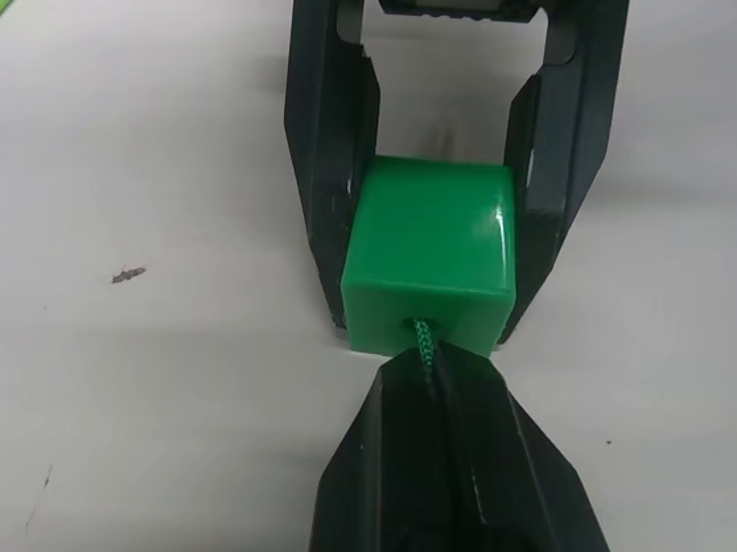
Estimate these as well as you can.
Input: Give your best guess for how wide the dark green block near (x=432, y=255) is. A rough figure will do.
Output: 3 centimeters
Input: Depth of the dark green block near (x=432, y=255) from the viewer?
[1] 9 centimeters
[2] 5 centimeters
Output: [1] 9 centimeters
